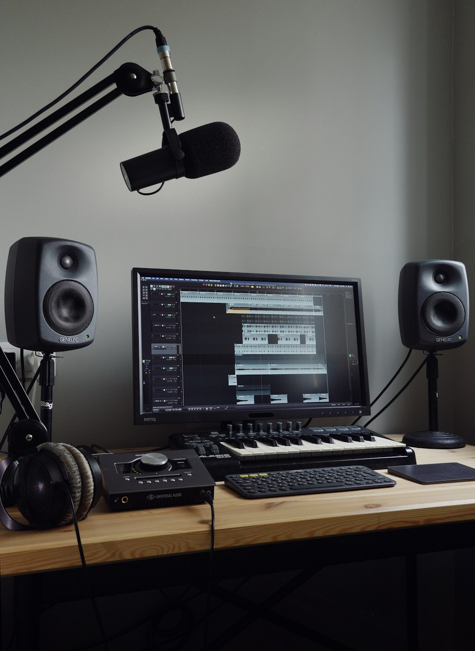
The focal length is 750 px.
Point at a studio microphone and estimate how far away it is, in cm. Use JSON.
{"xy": [184, 157], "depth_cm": 119.6}
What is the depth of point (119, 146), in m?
1.650
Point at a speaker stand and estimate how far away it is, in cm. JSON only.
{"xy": [432, 430], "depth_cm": 162.5}
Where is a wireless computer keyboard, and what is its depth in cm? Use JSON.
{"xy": [306, 481], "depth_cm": 122.4}
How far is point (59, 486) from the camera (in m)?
1.028
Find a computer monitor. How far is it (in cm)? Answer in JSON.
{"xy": [247, 346], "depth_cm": 154.5}
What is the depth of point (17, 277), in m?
1.303
